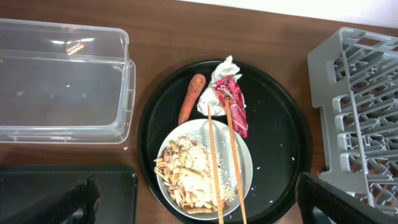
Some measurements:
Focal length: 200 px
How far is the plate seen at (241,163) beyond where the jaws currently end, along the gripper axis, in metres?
Estimated 0.251m.
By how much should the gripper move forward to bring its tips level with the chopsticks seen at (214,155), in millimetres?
255mm from the fingertips.
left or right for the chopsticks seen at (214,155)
For the chopsticks seen at (214,155), it's right.
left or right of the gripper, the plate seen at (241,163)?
Right, I think.
